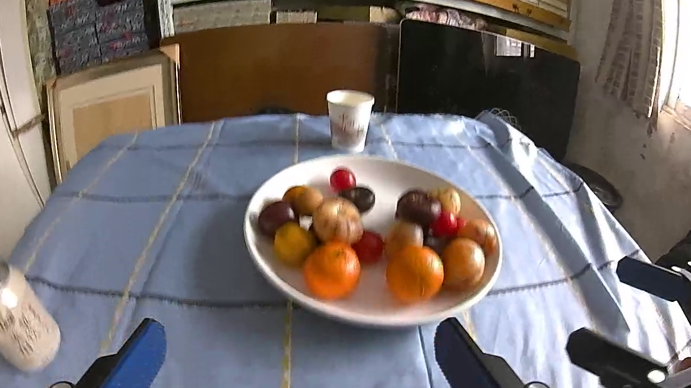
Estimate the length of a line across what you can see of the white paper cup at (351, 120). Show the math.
Actual span ~ 6.2 cm
Edges: (328, 115), (368, 124)
Apparent span = sqrt((368 - 328)**2 + (124 - 115)**2) = 41 px
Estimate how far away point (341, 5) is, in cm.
113.2
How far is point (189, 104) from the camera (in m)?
1.223
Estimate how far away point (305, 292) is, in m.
0.265
